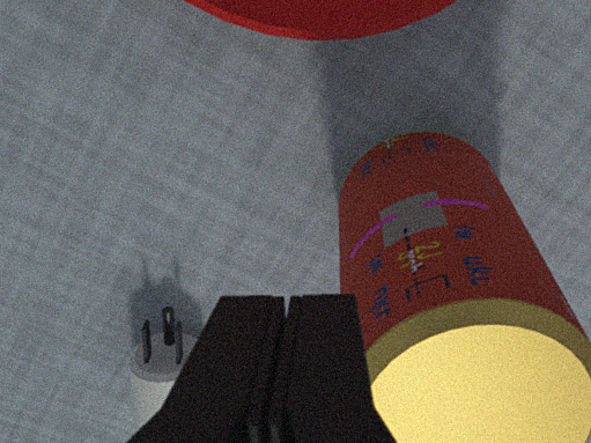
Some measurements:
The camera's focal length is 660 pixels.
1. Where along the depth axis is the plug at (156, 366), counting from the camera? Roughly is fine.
About 278 millimetres.
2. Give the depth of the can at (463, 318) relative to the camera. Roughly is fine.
About 147 millimetres.
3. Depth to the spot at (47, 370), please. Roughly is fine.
About 314 millimetres.
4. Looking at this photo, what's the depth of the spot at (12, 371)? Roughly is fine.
About 315 millimetres.
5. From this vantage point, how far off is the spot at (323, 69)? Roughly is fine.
About 244 millimetres.
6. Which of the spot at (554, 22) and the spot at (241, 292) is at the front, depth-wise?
The spot at (554, 22).
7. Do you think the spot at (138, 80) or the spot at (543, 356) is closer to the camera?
The spot at (543, 356).
